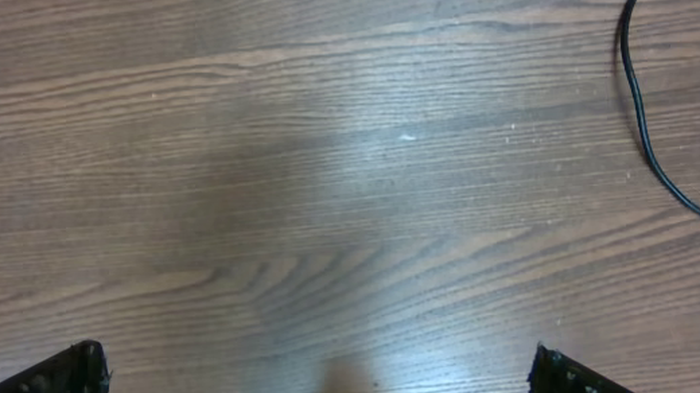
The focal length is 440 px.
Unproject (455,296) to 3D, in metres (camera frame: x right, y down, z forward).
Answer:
(0.084, 0.081, 0.354)

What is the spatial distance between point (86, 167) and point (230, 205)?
116mm

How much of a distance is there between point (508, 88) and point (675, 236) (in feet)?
0.588

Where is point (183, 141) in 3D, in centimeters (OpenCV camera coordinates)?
(-12.8, -4.2, 33.2)

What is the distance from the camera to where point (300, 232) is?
343mm

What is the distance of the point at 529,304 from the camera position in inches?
14.06

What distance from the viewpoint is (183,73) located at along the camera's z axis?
326mm

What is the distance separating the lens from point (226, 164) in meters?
0.335

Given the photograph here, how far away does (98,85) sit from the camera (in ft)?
1.064

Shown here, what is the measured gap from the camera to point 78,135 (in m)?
0.328

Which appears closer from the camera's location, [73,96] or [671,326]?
[73,96]

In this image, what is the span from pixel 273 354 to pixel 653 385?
317mm

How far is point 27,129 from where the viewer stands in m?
0.325

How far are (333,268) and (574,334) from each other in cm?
20.5

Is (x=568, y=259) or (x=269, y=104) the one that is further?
(x=568, y=259)

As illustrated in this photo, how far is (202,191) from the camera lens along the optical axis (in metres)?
0.337

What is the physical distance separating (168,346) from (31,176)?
174 mm

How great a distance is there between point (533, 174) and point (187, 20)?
0.940ft

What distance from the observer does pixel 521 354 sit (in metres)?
0.362

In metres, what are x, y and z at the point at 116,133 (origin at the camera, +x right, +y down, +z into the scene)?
(-0.180, -0.048, 0.329)
